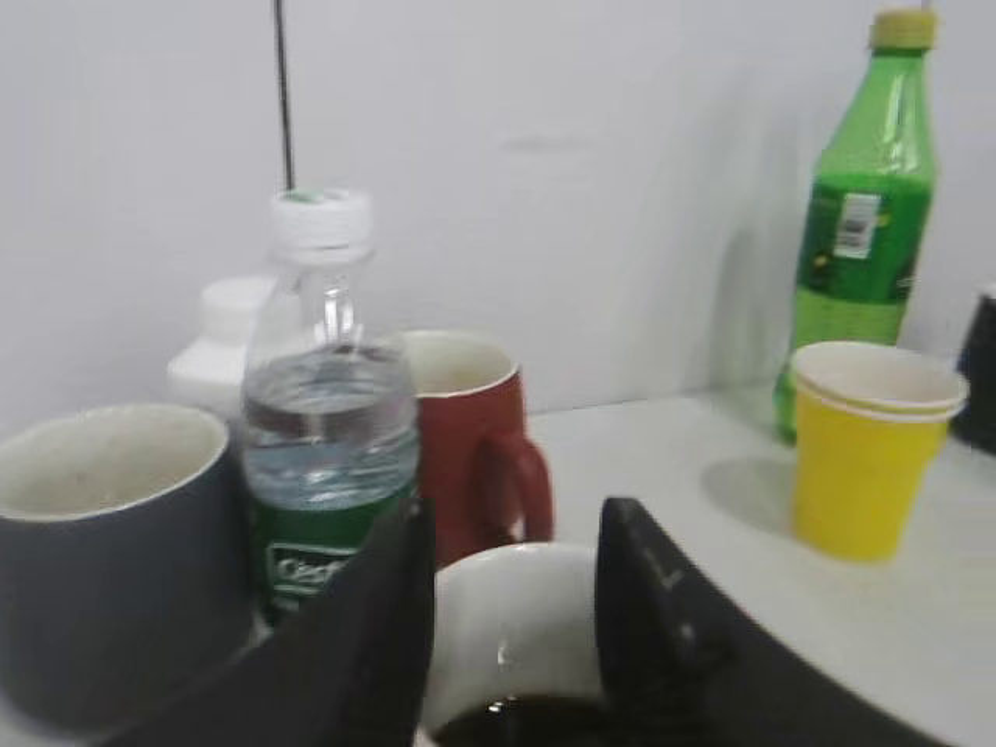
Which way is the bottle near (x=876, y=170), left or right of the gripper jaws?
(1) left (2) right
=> 2
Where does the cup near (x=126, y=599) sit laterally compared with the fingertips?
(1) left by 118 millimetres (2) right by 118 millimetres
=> 1
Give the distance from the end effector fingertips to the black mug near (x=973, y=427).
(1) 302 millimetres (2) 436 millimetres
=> 2
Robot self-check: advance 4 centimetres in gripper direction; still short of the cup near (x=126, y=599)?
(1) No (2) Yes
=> 2
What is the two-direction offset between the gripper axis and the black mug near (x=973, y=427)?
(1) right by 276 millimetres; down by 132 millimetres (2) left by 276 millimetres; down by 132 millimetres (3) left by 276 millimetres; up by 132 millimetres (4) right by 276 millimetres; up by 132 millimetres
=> 1
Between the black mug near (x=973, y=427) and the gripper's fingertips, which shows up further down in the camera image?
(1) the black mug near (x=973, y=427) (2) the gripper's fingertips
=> 2
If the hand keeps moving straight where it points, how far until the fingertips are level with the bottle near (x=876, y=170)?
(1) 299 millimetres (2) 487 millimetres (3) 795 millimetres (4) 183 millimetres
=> 1
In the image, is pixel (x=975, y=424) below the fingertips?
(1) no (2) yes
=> 1
